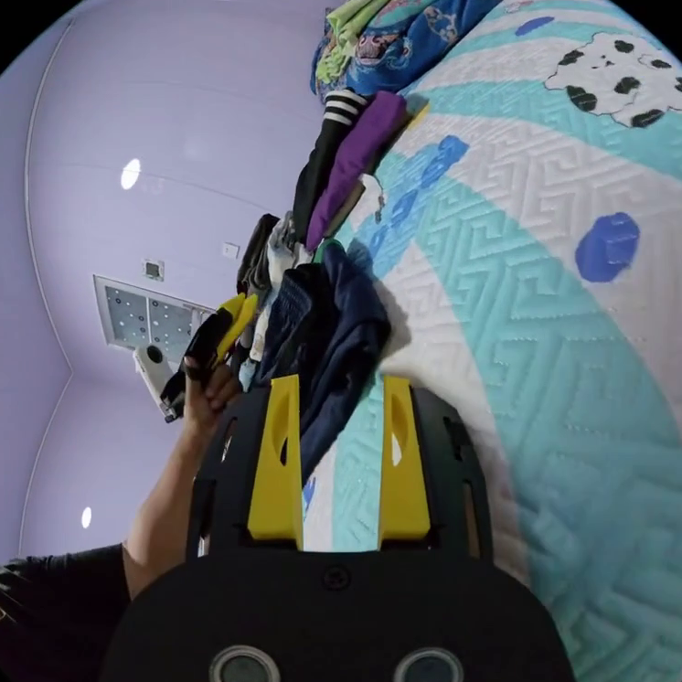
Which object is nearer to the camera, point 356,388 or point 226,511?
point 226,511

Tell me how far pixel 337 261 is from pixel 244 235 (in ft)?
4.570

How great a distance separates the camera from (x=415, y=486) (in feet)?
0.215

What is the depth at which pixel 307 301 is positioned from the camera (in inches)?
9.27

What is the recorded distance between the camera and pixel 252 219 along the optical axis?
4.460 ft

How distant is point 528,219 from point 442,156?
15.7 centimetres

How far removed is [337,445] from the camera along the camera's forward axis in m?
0.191

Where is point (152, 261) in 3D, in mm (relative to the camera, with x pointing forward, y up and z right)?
(1439, 573, -1248)

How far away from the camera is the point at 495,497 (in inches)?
2.83

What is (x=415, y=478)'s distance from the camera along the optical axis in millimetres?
68

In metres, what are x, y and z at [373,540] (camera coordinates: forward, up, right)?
(0.115, -0.109, 0.019)

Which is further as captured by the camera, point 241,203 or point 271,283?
point 241,203

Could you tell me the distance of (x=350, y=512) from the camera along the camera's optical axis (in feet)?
0.468

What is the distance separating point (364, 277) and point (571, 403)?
0.662 feet

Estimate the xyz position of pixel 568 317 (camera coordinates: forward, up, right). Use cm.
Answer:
(7.3, 1.2, 8.2)

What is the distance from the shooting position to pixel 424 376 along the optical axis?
134mm

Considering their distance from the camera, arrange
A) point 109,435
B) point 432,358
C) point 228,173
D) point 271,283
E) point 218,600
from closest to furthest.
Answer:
point 218,600 < point 432,358 < point 271,283 < point 228,173 < point 109,435

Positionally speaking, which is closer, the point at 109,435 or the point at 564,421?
the point at 564,421

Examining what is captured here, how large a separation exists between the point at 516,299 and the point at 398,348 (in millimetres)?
82

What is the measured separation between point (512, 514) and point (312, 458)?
0.174 m

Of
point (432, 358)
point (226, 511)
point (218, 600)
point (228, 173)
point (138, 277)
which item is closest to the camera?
point (218, 600)

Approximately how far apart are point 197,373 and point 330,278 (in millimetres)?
193

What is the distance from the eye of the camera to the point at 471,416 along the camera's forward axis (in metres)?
0.098
